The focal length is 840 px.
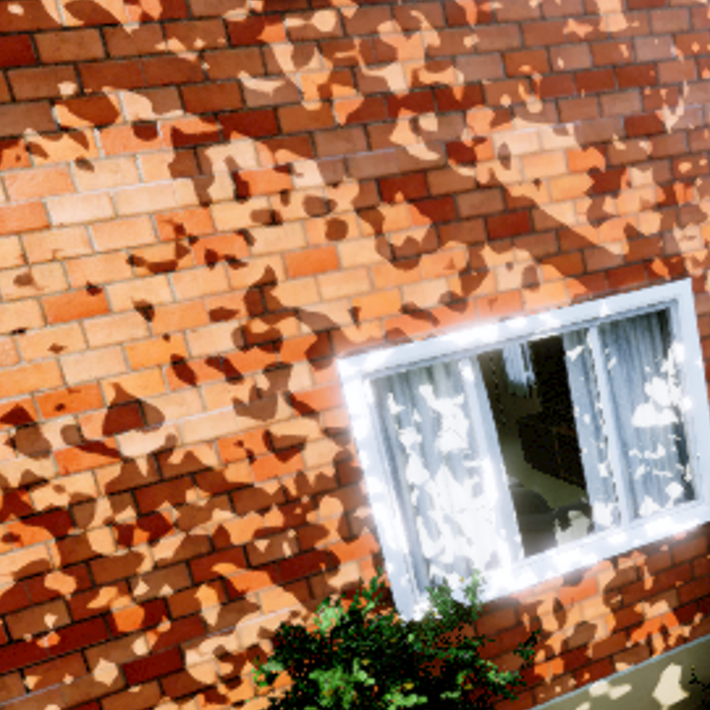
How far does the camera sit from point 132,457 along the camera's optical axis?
388 centimetres

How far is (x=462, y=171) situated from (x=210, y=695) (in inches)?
109

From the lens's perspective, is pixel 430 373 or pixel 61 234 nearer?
pixel 61 234

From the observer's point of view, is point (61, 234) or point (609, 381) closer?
point (61, 234)

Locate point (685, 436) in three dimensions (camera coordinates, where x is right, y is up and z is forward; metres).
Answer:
(1.95, -0.48, 4.66)

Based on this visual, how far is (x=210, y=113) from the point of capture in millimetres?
3910

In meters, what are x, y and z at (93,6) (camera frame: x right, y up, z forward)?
(-1.00, 1.38, 3.81)

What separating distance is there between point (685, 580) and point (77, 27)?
403cm

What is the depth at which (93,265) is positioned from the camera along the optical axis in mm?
3832

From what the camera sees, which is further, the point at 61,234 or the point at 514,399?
the point at 514,399

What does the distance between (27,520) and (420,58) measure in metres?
2.69

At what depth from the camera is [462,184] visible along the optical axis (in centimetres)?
416

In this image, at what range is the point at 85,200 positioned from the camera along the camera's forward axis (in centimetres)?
382

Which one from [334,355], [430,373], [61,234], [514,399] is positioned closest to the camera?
[61,234]

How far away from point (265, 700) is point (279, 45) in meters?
3.01

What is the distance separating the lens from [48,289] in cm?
380

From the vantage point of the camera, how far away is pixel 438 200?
13.6 ft

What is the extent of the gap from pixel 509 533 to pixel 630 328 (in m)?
1.33

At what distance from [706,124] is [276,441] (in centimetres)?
284

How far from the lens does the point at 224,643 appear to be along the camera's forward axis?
399 cm

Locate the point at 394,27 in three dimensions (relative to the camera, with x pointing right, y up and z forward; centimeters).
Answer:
(22, 149, 406)

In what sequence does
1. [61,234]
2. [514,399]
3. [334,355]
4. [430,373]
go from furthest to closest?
[514,399]
[430,373]
[334,355]
[61,234]

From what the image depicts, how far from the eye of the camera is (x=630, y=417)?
14.9 ft
